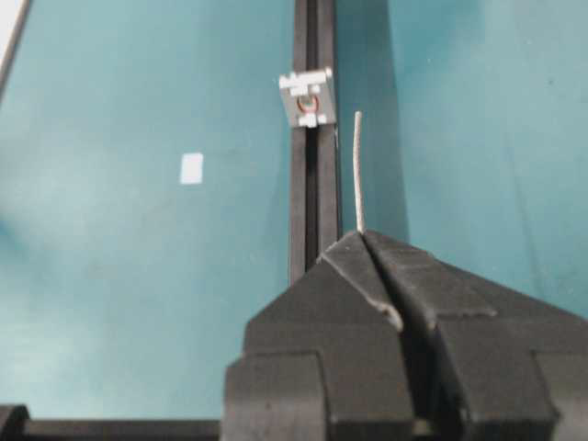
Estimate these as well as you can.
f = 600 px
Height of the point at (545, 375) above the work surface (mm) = 172
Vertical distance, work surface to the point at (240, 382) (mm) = 179
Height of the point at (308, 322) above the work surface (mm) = 170
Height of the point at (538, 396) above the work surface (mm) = 173
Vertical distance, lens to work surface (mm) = 238
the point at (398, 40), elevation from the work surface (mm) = 0
